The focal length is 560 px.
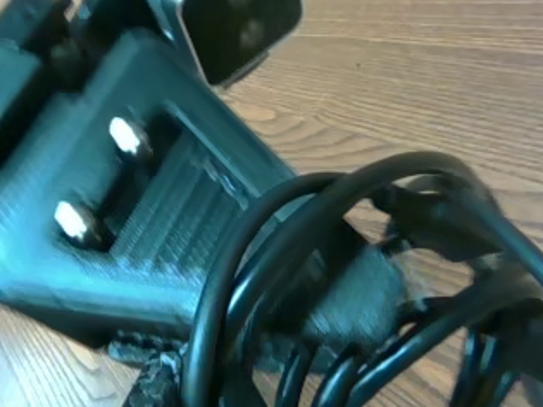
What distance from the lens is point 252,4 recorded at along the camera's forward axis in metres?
0.169

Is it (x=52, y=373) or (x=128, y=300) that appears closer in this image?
(x=128, y=300)

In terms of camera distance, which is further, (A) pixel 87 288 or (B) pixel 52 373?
(B) pixel 52 373

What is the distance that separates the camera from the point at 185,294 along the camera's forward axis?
10.6cm

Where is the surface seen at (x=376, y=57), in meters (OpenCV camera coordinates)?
(0.088, -0.124, 0.480)

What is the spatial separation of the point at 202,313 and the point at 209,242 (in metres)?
0.028

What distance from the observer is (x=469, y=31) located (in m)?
0.433

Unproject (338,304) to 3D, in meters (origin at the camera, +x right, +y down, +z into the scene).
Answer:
(0.012, 0.019, 0.109)

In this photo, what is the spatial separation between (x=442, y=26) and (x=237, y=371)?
1.395ft

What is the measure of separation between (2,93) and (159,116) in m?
0.034

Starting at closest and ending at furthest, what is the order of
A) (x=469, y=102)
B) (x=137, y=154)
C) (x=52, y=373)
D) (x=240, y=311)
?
(x=240, y=311)
(x=137, y=154)
(x=469, y=102)
(x=52, y=373)

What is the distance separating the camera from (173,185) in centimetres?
11.9

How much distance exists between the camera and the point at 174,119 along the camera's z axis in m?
0.122

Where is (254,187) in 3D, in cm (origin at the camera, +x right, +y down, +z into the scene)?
(-0.4, -0.4, 11.7)

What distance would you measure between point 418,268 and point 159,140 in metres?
0.272

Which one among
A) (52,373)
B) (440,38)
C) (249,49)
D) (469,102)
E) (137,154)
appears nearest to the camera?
(137,154)

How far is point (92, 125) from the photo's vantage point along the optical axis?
11.6cm

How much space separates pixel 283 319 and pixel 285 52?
489 millimetres

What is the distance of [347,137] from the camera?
45.4 centimetres

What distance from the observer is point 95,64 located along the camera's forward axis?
13.3 cm

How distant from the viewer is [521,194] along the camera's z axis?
0.347m

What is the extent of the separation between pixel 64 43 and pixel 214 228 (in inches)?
2.31
